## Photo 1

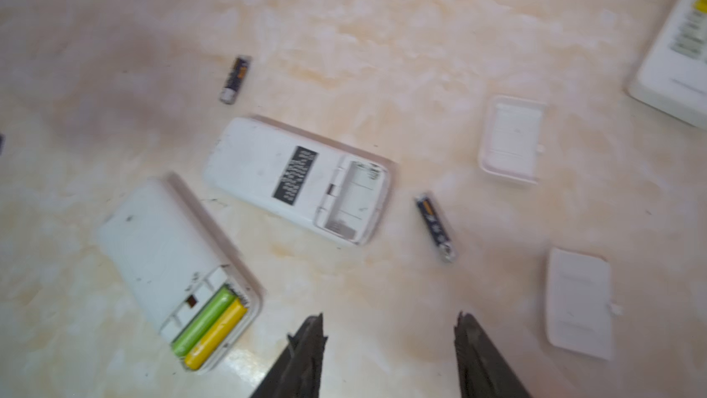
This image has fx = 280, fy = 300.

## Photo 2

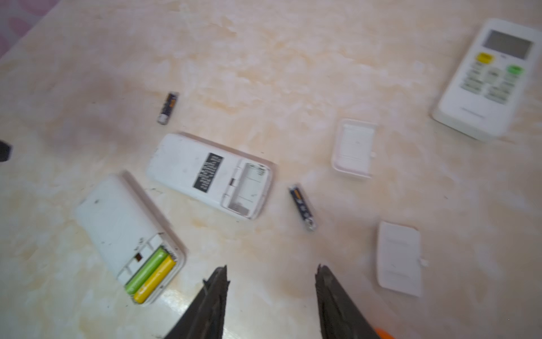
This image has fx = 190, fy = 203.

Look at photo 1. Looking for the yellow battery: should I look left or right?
Left.
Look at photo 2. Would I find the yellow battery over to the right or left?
Left.
